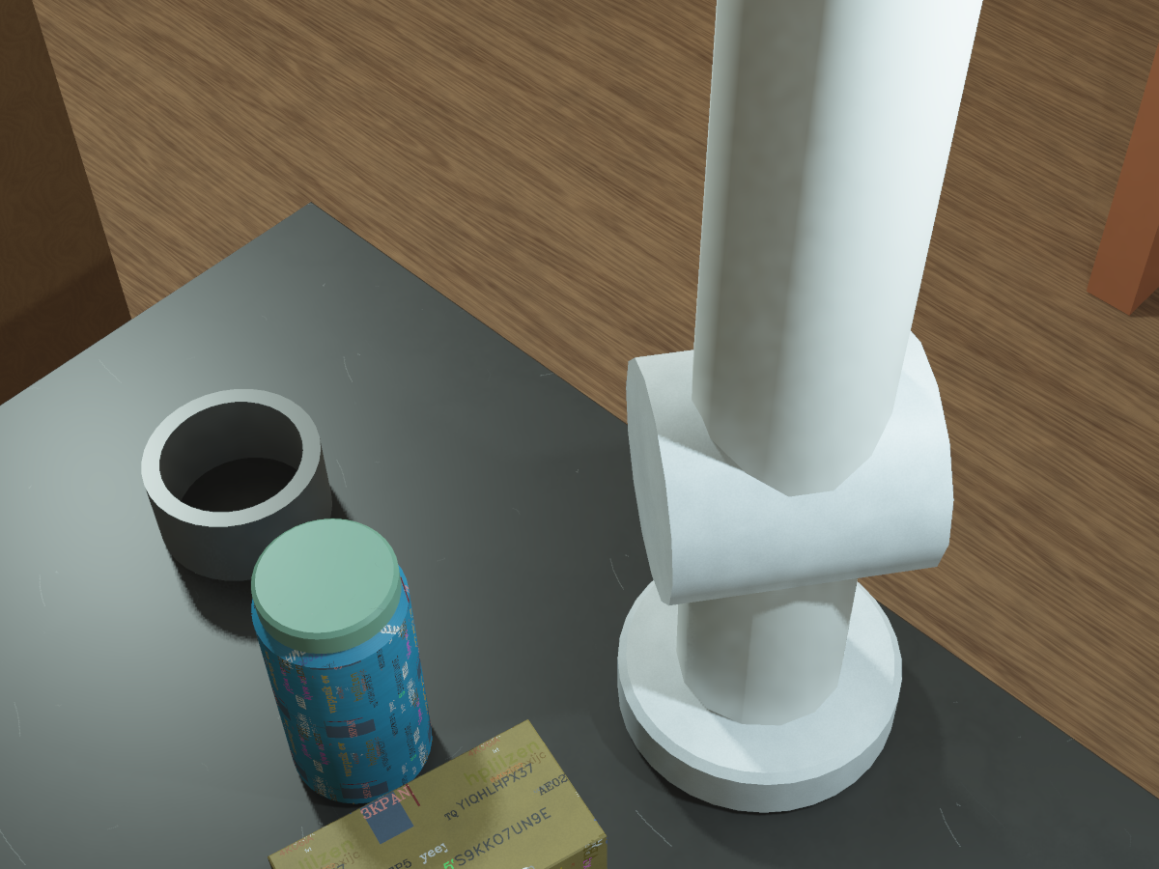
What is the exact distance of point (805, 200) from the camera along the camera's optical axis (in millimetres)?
554

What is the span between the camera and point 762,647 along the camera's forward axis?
0.770 metres

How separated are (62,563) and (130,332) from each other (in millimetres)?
171

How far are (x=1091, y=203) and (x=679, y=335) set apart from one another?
650mm

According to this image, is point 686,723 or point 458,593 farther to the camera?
point 458,593

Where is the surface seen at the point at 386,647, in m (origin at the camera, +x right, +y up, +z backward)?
(-0.083, -0.092, -0.747)

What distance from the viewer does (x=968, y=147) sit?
2560 mm

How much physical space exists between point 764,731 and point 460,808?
155 millimetres

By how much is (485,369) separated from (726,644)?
30.0 cm

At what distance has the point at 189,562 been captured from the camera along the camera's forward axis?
92.2 centimetres

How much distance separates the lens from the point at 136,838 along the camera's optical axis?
827mm

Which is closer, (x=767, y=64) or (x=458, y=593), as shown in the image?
(x=767, y=64)

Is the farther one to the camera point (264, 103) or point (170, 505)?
point (264, 103)

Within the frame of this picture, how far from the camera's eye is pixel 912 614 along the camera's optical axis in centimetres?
202.9

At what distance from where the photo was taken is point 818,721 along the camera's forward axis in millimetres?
821

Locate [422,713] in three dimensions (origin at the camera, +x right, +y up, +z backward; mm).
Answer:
(-74, -132, -818)

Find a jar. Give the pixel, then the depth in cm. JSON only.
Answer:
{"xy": [342, 658], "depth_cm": 73.8}

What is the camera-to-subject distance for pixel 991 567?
2.070 meters
